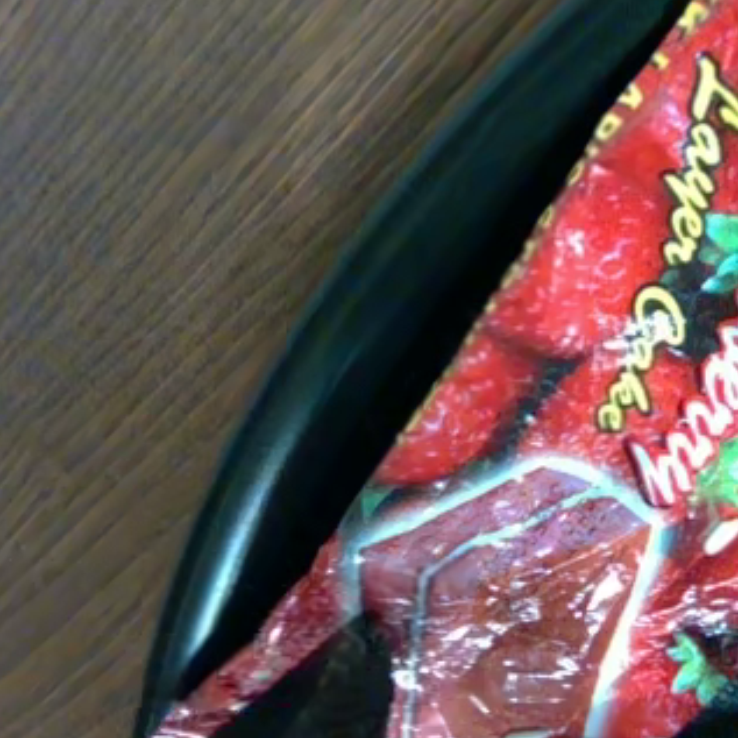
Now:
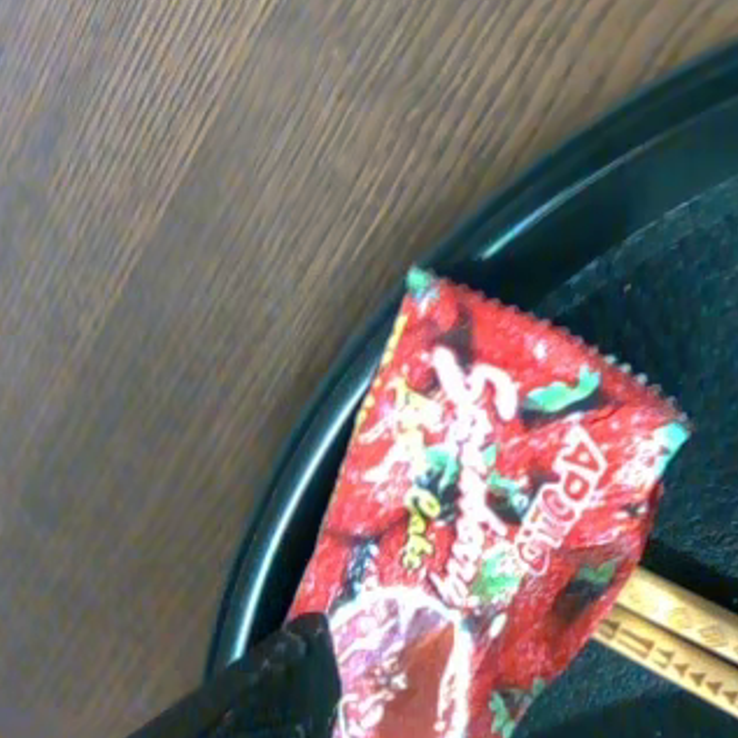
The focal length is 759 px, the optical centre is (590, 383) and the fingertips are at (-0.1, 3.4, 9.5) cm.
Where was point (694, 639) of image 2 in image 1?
out of view
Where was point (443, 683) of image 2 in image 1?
[600, 617]
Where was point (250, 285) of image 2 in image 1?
out of view
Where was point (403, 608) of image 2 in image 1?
[572, 494]
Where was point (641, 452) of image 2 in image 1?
out of view
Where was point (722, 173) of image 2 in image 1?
out of view
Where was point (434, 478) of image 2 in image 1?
[696, 275]
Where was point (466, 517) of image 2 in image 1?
[726, 359]
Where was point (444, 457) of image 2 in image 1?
[733, 239]
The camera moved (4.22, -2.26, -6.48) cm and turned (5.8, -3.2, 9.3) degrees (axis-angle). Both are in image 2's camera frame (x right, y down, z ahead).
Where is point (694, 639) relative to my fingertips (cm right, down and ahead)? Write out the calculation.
Same point in image 1: out of view, so can't triangulate
Depth by eye ≈ 14.4 cm
Right of the camera = (x − centre x) × depth ÷ focal length = (694 − 590) × 14.4 ÷ 759 = 2.0 cm
Down from the camera = (y − centre y) × depth ÷ focal length = (639 − 383) × 14.4 ÷ 759 = 4.9 cm
From the fingertips = (right, down, depth) − fingertips = (2.0, 4.9, 14.4) − (-0.1, 3.4, 9.5) = (2.1, 1.5, 4.9) cm
Would closing now pinch that exact spot? no
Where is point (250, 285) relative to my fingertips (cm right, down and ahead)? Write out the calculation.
Same point in image 1: out of view, so can't triangulate
Depth by eye ≈ 17.6 cm
Right of the camera = (x − centre x) × depth ÷ focal length = (250 − 590) × 17.6 ÷ 759 = -7.9 cm
Down from the camera = (y − centre y) × depth ÷ focal length = (285 − 383) × 17.6 ÷ 759 = -2.3 cm
From the fingertips = (right, down, depth) − fingertips = (-7.9, -2.3, 17.6) − (-0.1, 3.4, 9.5) = (-7.8, -5.7, 8.1) cm
Would closing now pinch that exact spot? no
